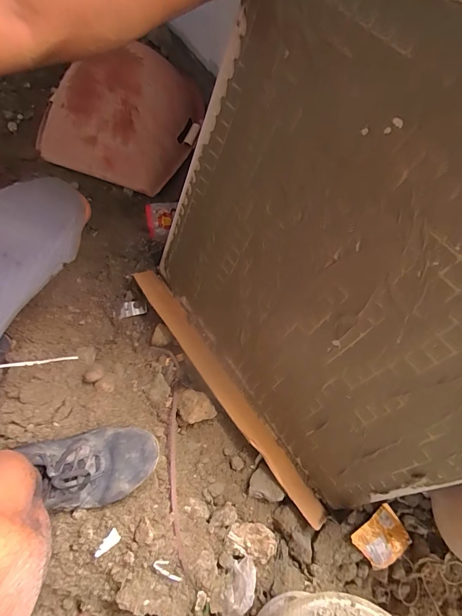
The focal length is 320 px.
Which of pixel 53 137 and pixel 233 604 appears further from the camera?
pixel 53 137

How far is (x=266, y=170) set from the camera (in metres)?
0.45

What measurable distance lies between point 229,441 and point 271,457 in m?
0.08

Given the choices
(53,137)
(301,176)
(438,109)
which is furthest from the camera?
(53,137)

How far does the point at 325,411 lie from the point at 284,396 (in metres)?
0.08

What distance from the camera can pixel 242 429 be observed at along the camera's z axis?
598mm

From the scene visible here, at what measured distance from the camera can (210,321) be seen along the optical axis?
0.68 meters

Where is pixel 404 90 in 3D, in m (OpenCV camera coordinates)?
(0.162, -0.204, 0.303)

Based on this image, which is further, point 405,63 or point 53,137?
point 53,137

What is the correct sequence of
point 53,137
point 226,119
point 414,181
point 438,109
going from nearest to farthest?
point 438,109, point 414,181, point 226,119, point 53,137

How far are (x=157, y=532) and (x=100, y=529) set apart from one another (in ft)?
0.27

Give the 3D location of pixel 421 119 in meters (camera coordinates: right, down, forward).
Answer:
(0.178, -0.176, 0.302)

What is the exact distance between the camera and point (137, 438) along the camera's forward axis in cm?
52.4

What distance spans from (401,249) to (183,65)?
0.91 meters

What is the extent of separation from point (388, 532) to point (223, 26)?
101.0 cm

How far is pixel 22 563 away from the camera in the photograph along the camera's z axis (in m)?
0.20

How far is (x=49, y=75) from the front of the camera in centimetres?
94.3

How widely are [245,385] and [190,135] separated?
661 mm

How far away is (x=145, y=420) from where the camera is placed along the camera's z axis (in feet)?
1.93

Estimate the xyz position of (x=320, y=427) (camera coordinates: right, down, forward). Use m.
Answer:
(0.147, 0.196, 0.530)

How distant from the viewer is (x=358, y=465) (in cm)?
49.7

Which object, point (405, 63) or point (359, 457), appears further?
point (359, 457)

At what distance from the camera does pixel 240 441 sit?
2.017 feet
